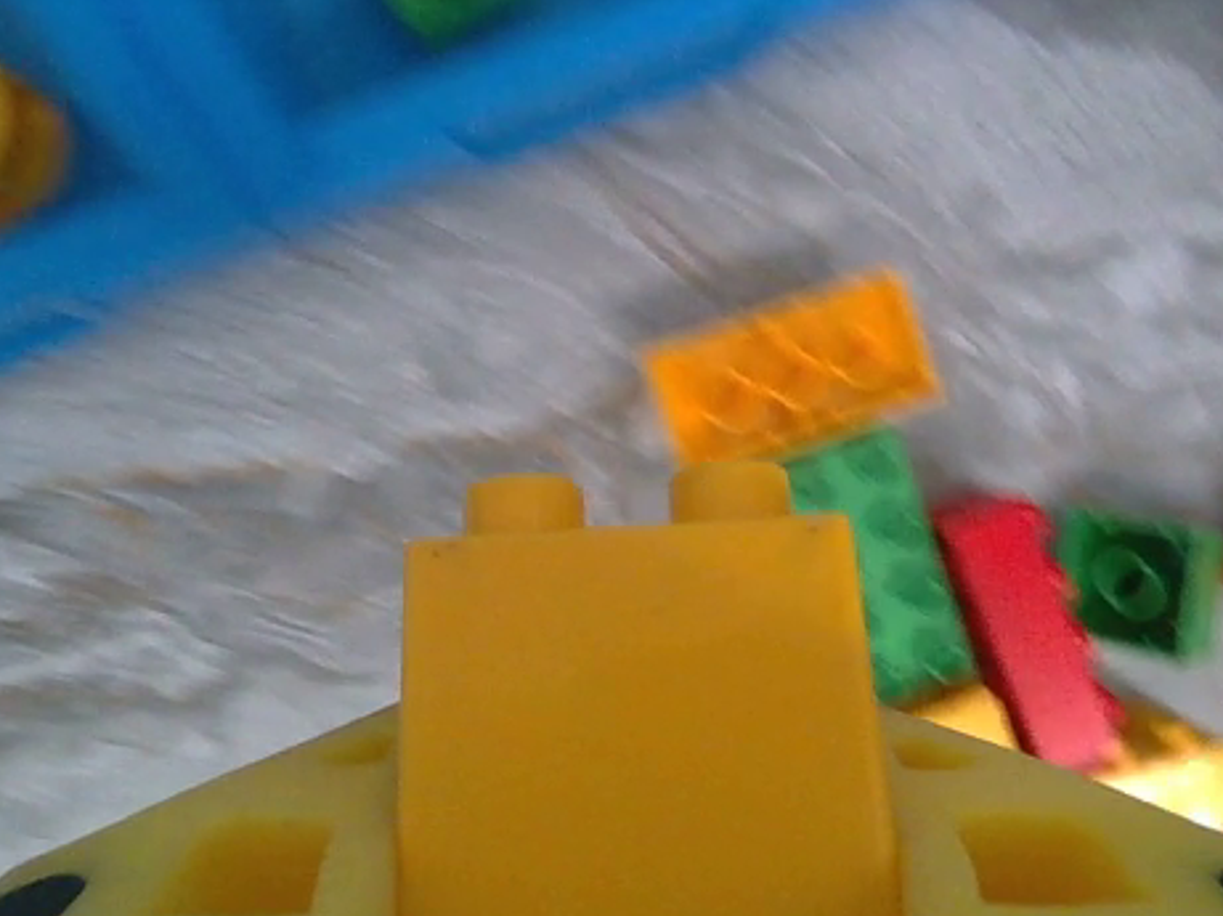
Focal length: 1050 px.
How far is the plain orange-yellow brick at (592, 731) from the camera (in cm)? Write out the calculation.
True size ≈ 3.2 cm
Edges: (398, 743), (877, 715)
Size in pixels = √((877 − 398)² + (743 − 715)²) = 480 px
Depth = focal length × true size ÷ size in pixels = 1050 × 3.2 ÷ 480 = 7.0 cm
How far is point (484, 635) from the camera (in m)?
0.07
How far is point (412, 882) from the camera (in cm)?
6.4
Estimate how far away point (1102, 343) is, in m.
0.27
